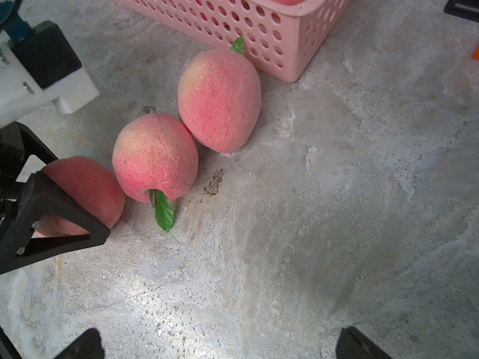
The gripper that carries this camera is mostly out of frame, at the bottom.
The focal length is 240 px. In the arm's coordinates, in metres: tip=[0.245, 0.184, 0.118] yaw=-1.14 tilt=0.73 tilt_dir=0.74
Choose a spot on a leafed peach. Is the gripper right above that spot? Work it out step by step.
Leafed peach: at (155, 155)
Where the gripper would land: (250, 300)
Gap right in the image ≈ -0.065 m
Gap up in the image ≈ 0.105 m
Image right, in the arm's axes = (cos(yaw), sin(yaw)) = (cos(-1.14), sin(-1.14)) = (0.418, -0.909)
Image up, in the arm's axes = (-sin(yaw), cos(yaw)) = (0.909, 0.418)
Move = gap right × image right + gap up × image up = -0.065 × (0.418, -0.909) + 0.105 × (0.909, 0.418) = (0.068, 0.103) m
Target = tip + move = (0.245, 0.184) + (0.068, 0.103) = (0.313, 0.287) m
Distance to move = √(0.068² + 0.103²) = 0.123 m
Lined up (within 0.02 m)? 0.123 ≥ 0.02, so no
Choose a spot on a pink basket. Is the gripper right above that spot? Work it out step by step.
Pink basket: at (282, 68)
Where the gripper would land: (250, 300)
Gap right in the image ≈ 0.036 m
Gap up in the image ≈ 0.195 m
Image right, in the arm's axes = (cos(yaw), sin(yaw)) = (cos(-1.14), sin(-1.14)) = (0.418, -0.909)
Image up, in the arm's axes = (-sin(yaw), cos(yaw)) = (0.909, 0.418)
Move = gap right × image right + gap up × image up = 0.036 × (0.418, -0.909) + 0.195 × (0.909, 0.418) = (0.192, 0.049) m
Target = tip + move = (0.245, 0.184) + (0.192, 0.049) = (0.437, 0.233) m
Distance to move = √(0.192² + 0.049²) = 0.198 m
Lined up (within 0.02 m)? 0.198 ≥ 0.02, so no
